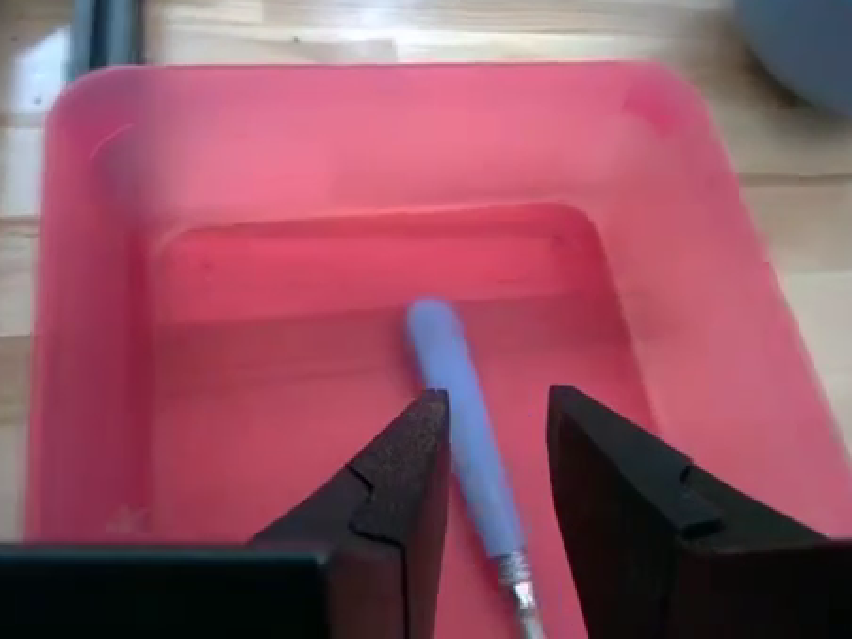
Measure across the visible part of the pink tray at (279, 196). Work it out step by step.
Physical size ≈ 18.6 cm
Edges: (36, 350), (802, 350)
Size in the image = 802 - 36 = 766 px
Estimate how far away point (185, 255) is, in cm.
20.8
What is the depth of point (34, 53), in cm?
23.0
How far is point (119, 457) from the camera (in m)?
0.165
